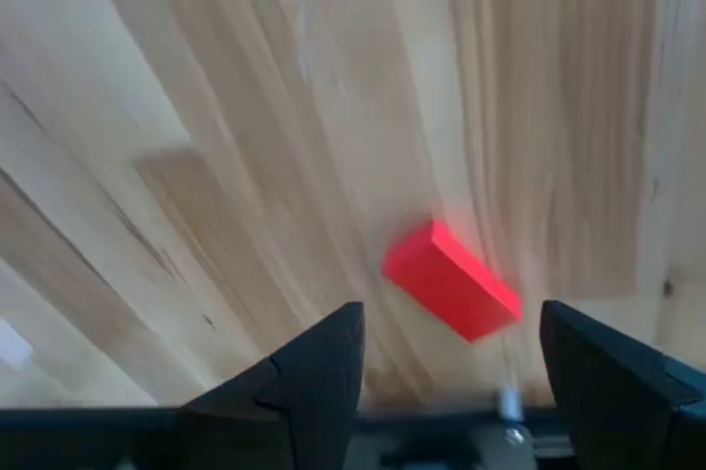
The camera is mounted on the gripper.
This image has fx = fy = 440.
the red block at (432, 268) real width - 3.3 centimeters
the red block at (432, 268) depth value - 18.7 centimeters
